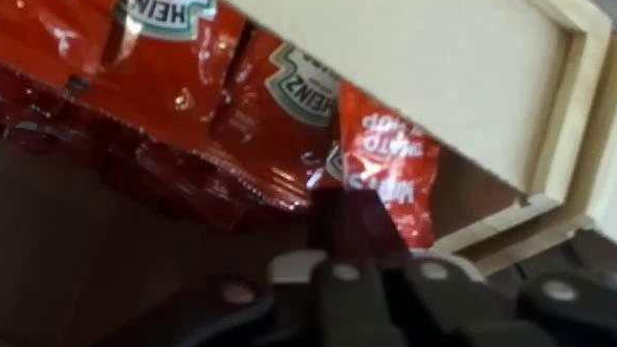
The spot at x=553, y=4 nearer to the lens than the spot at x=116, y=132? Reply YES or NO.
YES
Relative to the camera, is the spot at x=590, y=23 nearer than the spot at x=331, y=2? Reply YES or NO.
NO
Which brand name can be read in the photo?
Heinz
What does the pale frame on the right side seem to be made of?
Light-coloured wood
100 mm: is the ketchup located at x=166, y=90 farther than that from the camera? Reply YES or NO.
YES
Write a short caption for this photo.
Red ketchup packets beside a pale panel
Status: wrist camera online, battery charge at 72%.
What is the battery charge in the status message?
72%
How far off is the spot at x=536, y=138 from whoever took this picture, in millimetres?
177 mm
